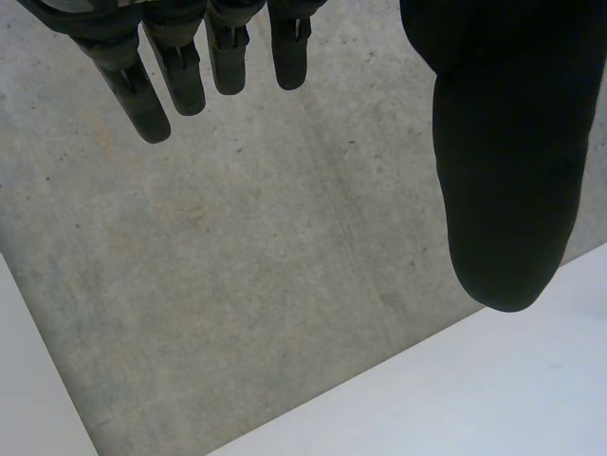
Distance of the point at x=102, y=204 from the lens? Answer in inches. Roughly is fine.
26

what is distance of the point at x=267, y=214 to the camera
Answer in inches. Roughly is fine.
28

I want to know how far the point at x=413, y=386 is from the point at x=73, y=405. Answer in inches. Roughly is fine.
23

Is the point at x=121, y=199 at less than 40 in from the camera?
yes

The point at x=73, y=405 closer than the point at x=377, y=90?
yes

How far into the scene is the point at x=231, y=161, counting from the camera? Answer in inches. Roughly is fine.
27

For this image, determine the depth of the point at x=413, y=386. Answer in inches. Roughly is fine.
24

